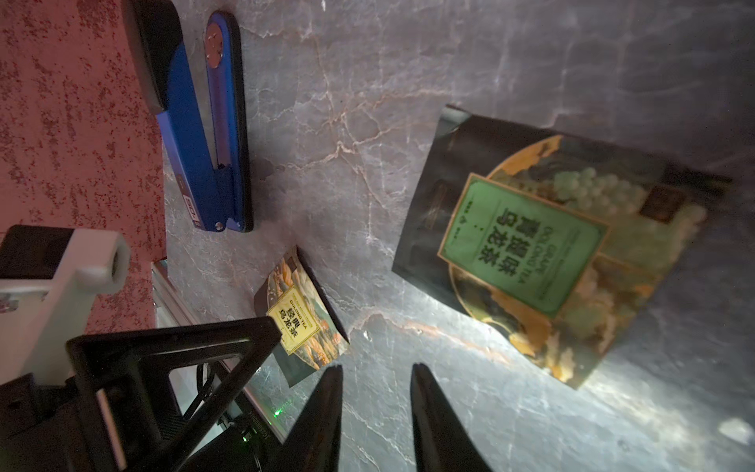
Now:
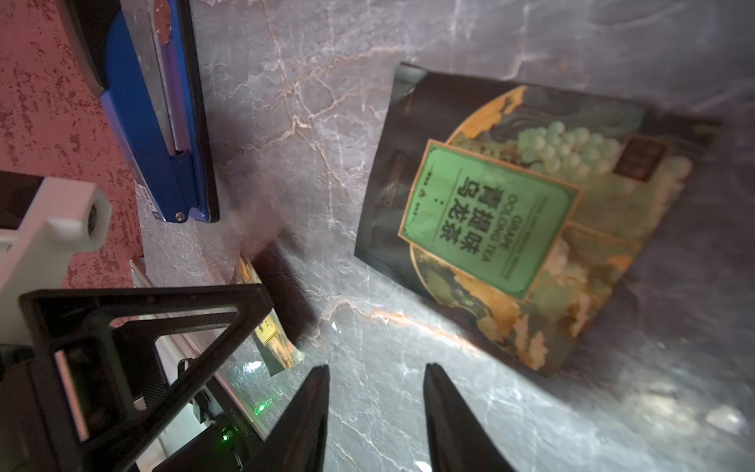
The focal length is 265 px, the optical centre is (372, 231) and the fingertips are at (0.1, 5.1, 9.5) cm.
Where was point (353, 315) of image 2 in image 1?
[386, 325]
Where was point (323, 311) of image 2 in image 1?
[355, 321]
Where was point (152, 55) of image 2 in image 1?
[203, 78]
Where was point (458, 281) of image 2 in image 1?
[494, 299]
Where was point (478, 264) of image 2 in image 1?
[514, 285]
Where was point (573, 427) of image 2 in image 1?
[597, 435]
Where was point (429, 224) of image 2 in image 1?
[468, 247]
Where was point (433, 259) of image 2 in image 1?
[472, 279]
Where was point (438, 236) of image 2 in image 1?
[477, 258]
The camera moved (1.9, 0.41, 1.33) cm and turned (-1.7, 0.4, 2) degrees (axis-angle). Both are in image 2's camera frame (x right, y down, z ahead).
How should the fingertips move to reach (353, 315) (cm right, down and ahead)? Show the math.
In image 1: (386, 325)
Lens distortion: small
With the camera's turn undone = (386, 325) rotated by (1.7, -0.4, -2) degrees = (387, 316)
Shift in x = 387 - 353 = 34 px
Pixels from centre = 387 - 372 = 15 px
Depth = (focal length · move right - pixels from centre · move ahead) / shift = (265 · 1.9 - 15 · 1.33) / 34 = (503.5 - 19.95) / 34 = 483.55 / 34 = 14.2 cm
Right of the camera ≈ -1.0 cm
Down from the camera ≈ 4.2 cm
Offset = (right, down, depth) - fingertips = (-1.0, 4.2, 14.2) - (0.1, 5.1, 9.5) = (-1.1, -0.9, 4.7) cm
Would the fingertips close on that exact spot? no
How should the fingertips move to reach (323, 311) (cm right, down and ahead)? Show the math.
In image 1: (355, 321)
Lens distortion: small
With the camera's turn undone = (355, 321) rotated by (1.7, -0.4, -2) degrees = (356, 313)
Shift in x = 356 - 323 = 33 px
Pixels from centre = 356 - 372 = -16 px
Depth = (focal length · move right - pixels from centre · move ahead) / shift = (265 · 1.9 - (-16) · 1.33) / 33 = (503.5 - (-21.28)) / 33 = 524.78 / 33 = 15.9 cm
Right of the camera ≈ -3.0 cm
Down from the camera ≈ 4.5 cm
Offset = (right, down, depth) - fingertips = (-3.0, 4.5, 15.9) - (0.1, 5.1, 9.5) = (-3.1, -0.6, 6.4) cm
Would the fingertips close on that exact spot? no
